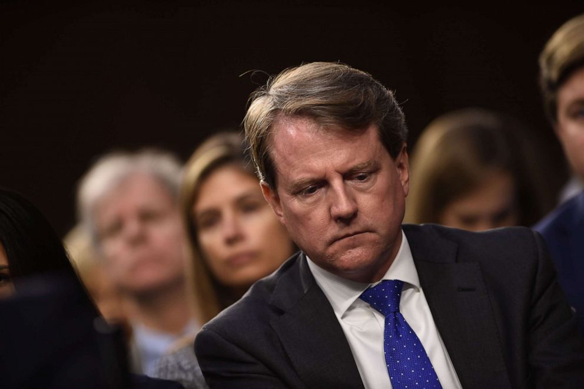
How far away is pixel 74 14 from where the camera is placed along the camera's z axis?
1166 centimetres

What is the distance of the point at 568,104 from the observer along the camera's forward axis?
22.5ft

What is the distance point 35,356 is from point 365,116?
6.04 ft

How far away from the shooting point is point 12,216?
5.00 metres

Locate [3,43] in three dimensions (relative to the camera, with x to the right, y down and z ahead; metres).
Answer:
(-2.07, -1.09, 11.42)

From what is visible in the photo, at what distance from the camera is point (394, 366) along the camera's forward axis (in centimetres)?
467

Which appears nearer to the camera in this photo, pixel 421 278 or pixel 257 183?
pixel 421 278

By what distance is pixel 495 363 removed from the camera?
471 centimetres

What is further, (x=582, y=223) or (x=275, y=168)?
(x=582, y=223)

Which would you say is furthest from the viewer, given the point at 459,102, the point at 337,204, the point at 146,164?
the point at 459,102

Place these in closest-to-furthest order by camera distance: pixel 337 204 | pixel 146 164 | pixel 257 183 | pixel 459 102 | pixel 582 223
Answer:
pixel 337 204, pixel 582 223, pixel 257 183, pixel 146 164, pixel 459 102

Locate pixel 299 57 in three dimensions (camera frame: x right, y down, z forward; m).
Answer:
(0.05, -1.01, 11.68)

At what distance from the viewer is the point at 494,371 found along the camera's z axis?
185 inches

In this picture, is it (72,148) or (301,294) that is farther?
(72,148)

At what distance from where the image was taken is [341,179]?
15.2 feet

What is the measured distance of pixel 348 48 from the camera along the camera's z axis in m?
11.8

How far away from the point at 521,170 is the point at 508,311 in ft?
12.8

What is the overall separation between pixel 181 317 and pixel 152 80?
112 inches

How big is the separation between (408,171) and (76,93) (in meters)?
6.88

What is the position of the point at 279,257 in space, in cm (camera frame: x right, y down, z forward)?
(-6, 30, 748)

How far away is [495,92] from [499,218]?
420 centimetres

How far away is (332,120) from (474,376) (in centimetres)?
87

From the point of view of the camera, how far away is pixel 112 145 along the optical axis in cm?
1168
